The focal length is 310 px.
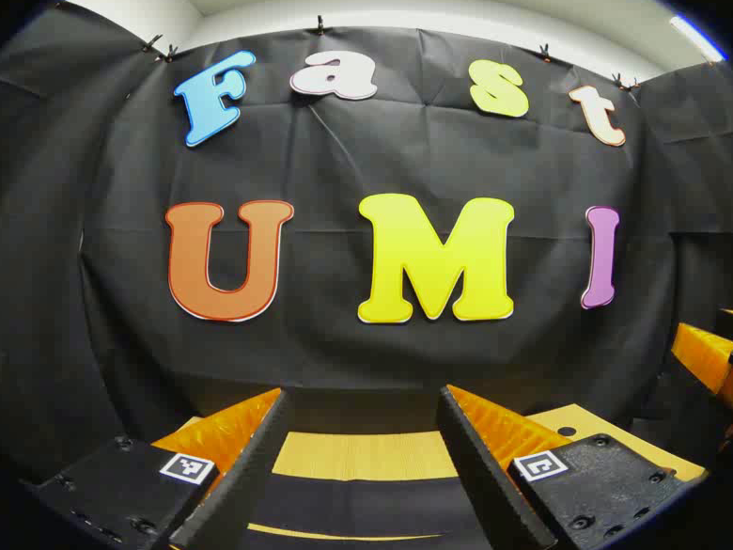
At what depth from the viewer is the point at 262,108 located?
1.890 feet

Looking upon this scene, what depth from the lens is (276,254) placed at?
1.858ft

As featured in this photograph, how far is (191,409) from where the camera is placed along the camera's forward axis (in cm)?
59.8

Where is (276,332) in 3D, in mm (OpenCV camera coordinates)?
(-176, 128, 562)

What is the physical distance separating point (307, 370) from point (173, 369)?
326 mm

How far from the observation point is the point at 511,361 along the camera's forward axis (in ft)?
1.923

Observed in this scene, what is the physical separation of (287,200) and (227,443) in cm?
55.2

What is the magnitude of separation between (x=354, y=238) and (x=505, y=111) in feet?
1.792

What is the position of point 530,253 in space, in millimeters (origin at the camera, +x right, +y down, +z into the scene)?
(361, -53, 592)

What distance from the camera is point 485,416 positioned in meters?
0.108

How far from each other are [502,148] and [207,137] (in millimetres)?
696

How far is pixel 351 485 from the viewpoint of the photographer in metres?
0.406

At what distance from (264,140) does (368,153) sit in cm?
23.6

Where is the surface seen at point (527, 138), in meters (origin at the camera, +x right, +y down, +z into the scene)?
(0.403, -0.386, 0.602)

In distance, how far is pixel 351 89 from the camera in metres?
0.583

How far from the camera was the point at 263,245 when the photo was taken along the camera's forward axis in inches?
22.29

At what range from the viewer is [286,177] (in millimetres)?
574

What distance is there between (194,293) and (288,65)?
0.682 meters
